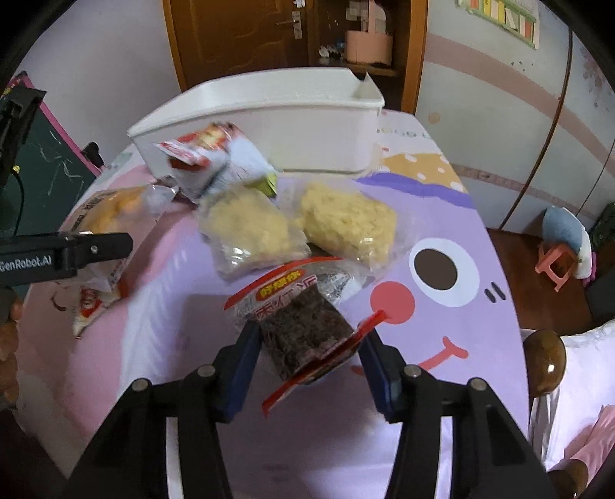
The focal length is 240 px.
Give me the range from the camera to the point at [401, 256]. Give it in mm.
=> approximately 179 millimeters
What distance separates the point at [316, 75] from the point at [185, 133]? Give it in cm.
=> approximately 26.9 centimeters
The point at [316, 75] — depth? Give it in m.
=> approximately 0.319 meters
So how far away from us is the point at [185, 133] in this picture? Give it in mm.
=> approximately 206 millimeters
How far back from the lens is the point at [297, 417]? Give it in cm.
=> approximately 11.7 centimeters
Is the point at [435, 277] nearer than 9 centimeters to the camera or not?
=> no
